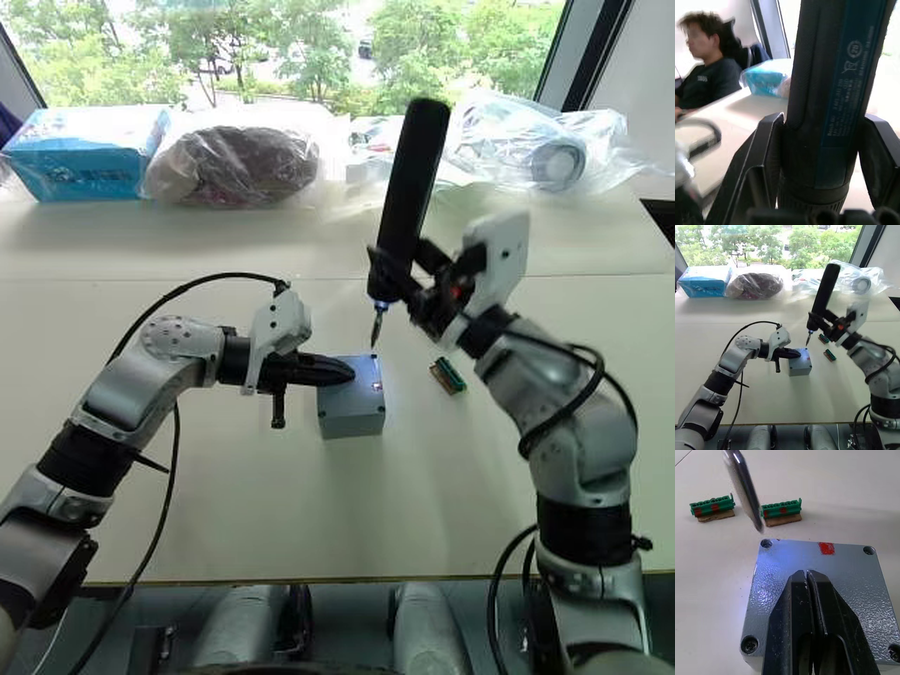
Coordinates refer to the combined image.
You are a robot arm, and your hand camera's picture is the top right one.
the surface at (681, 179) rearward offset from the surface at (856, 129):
7.5 centimeters
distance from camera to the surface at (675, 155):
14.2 centimeters
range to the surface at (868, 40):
5.8 centimeters
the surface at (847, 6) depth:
5.6 centimeters
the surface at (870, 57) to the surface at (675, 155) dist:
14.7 centimeters
